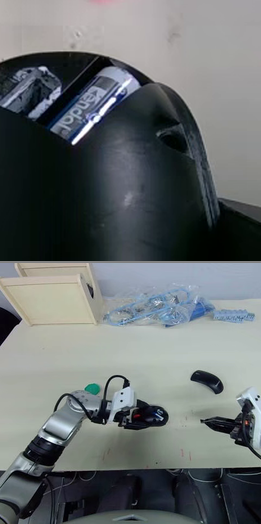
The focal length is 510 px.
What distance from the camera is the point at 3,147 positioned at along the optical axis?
3.65 inches

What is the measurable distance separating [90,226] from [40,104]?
0.031m

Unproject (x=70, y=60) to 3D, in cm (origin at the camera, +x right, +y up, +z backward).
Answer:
(-1.4, 1.5, -11.4)

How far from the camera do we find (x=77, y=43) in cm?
15.0

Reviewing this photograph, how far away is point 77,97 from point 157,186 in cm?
2.6

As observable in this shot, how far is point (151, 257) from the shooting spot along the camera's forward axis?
8.4 cm

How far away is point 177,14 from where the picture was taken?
0.164m

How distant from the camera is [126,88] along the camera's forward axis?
0.359 ft

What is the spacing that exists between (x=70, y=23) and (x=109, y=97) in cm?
5.6

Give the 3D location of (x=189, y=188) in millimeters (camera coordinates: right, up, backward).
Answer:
(10, -11, -96)

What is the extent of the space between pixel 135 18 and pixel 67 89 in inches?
2.36

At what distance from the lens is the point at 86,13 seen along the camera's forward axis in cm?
15.8

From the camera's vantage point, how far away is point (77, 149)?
0.305 ft

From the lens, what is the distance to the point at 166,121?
0.106 meters

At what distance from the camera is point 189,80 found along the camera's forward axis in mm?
149

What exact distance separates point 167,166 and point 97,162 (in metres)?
0.014

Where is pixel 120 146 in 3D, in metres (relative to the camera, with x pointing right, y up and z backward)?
(-0.002, -0.003, -0.096)
